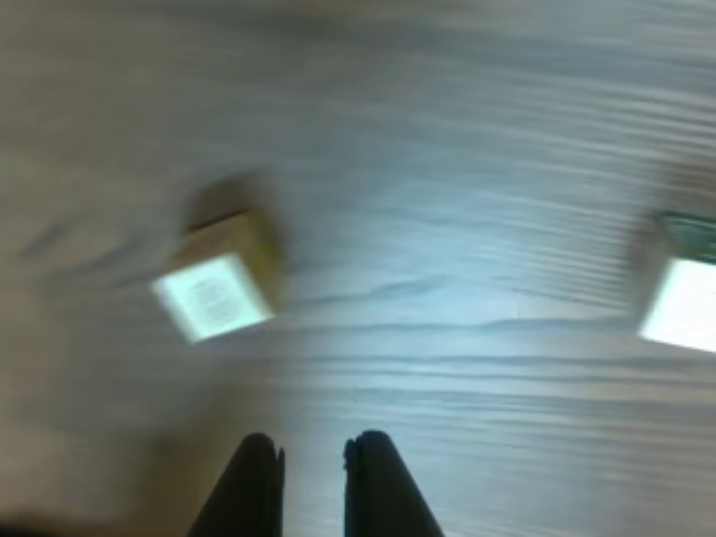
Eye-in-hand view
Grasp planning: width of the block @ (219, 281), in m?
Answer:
around 0.045 meters
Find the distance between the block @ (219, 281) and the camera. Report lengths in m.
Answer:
around 0.242 meters
